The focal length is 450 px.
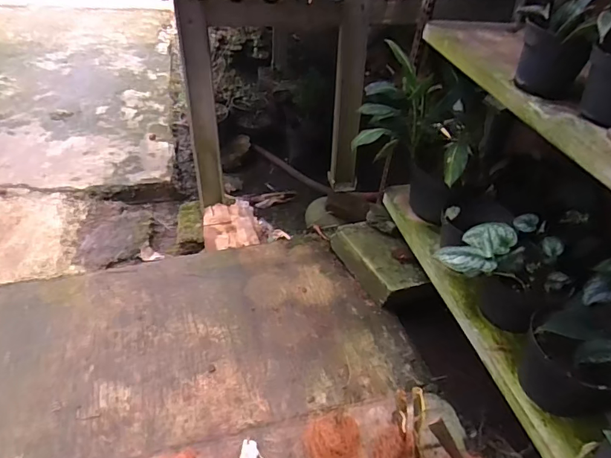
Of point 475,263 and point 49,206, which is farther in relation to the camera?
point 49,206

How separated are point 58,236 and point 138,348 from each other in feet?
1.635

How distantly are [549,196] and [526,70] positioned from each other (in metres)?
0.511

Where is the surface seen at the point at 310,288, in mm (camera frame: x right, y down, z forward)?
(15, 155, 1177)

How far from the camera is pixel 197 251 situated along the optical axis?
1.315 m

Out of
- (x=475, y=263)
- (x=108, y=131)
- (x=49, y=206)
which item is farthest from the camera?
(x=108, y=131)

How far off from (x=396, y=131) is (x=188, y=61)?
0.534 metres

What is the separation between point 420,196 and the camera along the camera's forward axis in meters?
1.163

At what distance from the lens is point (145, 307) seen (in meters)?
1.124

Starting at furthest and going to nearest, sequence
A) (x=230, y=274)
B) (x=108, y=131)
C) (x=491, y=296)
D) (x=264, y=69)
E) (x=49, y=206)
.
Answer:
(x=264, y=69), (x=108, y=131), (x=49, y=206), (x=230, y=274), (x=491, y=296)

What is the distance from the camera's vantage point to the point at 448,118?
41.62 inches

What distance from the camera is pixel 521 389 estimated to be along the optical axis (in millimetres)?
803

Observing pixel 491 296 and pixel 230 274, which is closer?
pixel 491 296

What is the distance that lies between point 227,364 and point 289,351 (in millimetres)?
138

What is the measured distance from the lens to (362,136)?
1.035 meters

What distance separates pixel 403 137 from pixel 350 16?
1.150 feet

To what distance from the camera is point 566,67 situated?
2.236 ft

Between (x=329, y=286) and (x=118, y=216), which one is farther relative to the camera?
(x=118, y=216)

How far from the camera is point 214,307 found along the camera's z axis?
110.7 centimetres

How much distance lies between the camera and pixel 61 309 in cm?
110.3

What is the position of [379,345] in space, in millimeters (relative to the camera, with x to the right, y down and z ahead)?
(177, 277, 1065)

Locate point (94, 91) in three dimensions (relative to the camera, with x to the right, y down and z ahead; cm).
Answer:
(-91.0, -59.4, 199.6)

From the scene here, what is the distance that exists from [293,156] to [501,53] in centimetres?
119.3
